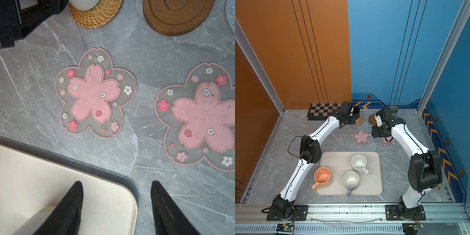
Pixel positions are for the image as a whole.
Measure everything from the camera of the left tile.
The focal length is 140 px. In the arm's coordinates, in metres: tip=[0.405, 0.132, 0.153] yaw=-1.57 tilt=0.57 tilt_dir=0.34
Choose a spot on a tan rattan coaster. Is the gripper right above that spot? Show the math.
Tan rattan coaster: pixel (97, 17)
Going straight down, the gripper lands at: (132, 147)
Error right in the image ≈ -0.059 m
Error up in the image ≈ 0.219 m
Image right, in the arm's axes = (cos(yaw), sin(yaw)) = (cos(-1.57), sin(-1.57)) = (0.001, -1.000)
Image up, in the arm's axes = (-sin(yaw), cos(yaw)) = (1.000, 0.001)
Move = error right × image right + error up × image up = -0.059 × (0.001, -1.000) + 0.219 × (1.000, 0.001) = (0.219, 0.059) m
Goal = tip + move = (0.405, 0.132) + (0.219, 0.059) = (0.624, 0.191) m
Distance to move = √(0.219² + 0.059²) = 0.227 m
Lined up (within 0.02 m)? 0.227 ≥ 0.02, so no
